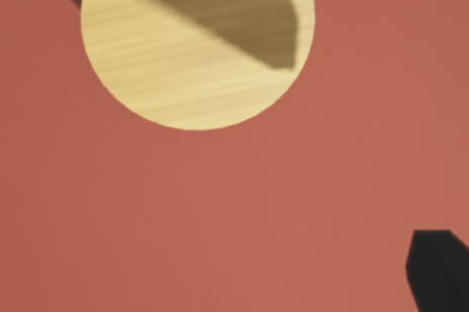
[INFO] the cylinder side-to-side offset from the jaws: Right by 1 cm
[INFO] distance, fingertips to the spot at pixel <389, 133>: 9 cm
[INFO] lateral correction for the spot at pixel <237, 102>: Right
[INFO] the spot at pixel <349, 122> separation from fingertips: 9 cm
